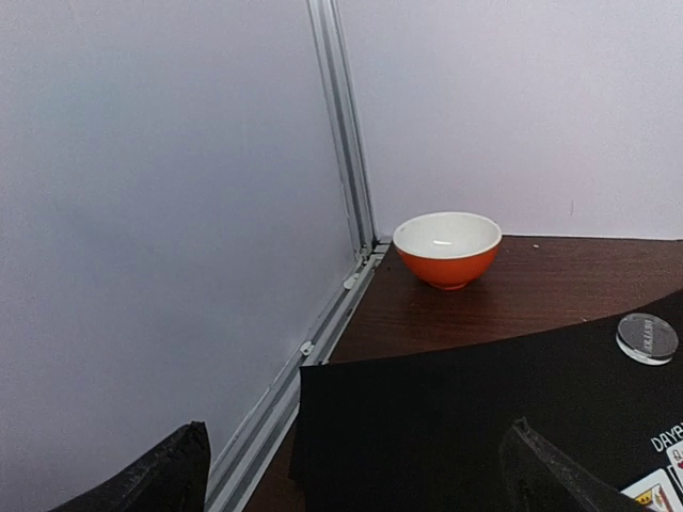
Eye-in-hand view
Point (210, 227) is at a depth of 26.6 centimeters.
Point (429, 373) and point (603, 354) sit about 14.8 centimeters from each other.
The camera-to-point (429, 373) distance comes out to 25.7 centimeters.
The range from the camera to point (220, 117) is 26.5 centimeters.
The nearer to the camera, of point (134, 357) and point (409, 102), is point (134, 357).
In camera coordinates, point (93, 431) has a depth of 16.1 centimeters.
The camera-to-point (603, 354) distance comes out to 23.7 centimeters.
